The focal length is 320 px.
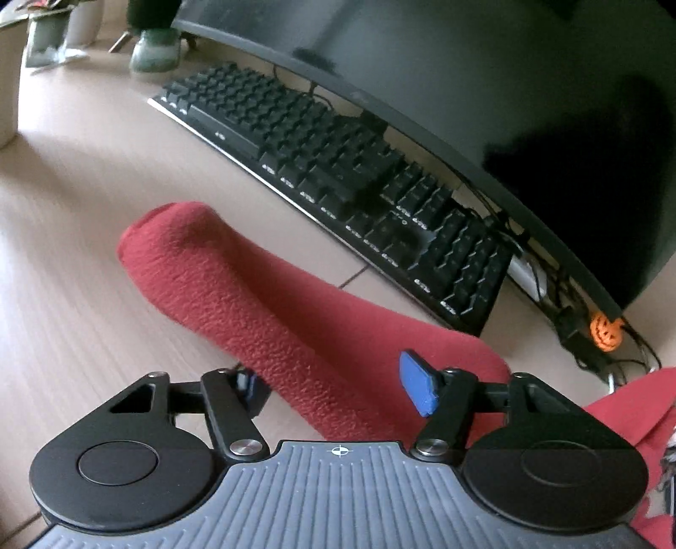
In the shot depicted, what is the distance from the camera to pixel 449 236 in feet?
0.843

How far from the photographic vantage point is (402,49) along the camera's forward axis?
230 mm

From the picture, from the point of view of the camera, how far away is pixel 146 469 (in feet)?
0.145

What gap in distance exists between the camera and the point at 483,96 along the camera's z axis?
0.718 ft

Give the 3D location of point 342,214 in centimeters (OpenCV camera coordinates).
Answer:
(0.1, -4.4, 23.7)

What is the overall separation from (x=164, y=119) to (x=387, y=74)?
0.763 ft

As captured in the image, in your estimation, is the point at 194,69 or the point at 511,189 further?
the point at 194,69

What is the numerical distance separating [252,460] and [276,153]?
0.243 m

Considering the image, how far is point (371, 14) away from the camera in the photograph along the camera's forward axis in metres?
0.223

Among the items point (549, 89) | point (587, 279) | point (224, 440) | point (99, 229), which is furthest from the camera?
point (587, 279)

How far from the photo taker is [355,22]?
233 mm

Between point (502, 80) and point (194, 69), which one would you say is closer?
point (502, 80)

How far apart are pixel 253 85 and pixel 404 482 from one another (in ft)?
1.194

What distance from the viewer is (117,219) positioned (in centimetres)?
17.3

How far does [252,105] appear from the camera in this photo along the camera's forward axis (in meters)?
0.277

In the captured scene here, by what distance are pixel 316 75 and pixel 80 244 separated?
26.3 centimetres

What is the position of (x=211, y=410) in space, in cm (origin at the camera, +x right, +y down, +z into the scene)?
(-3.5, 3.7, 7.3)
